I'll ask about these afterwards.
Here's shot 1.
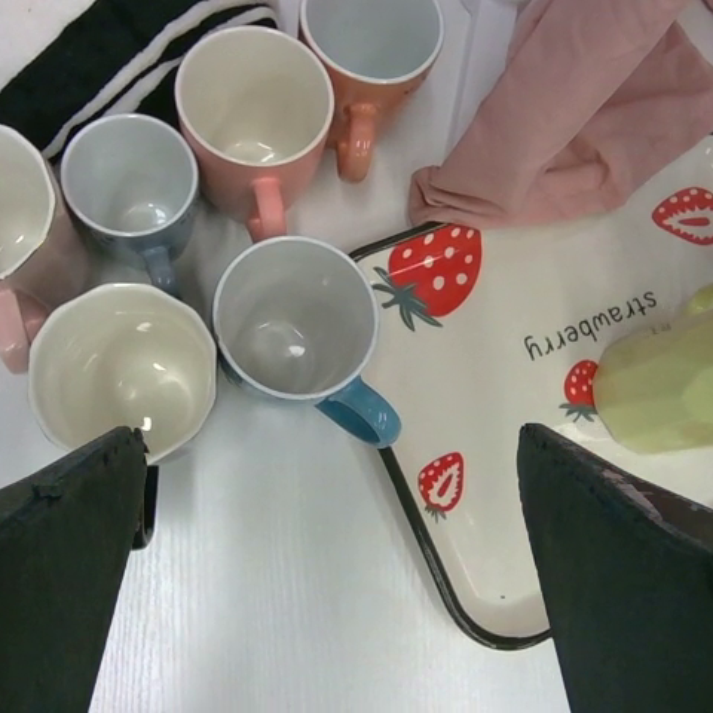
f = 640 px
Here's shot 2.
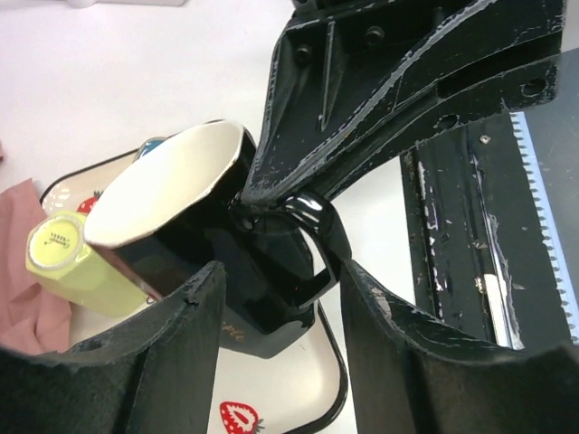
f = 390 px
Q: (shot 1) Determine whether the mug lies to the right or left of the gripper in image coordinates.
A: Right
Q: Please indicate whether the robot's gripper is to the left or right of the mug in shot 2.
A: Right
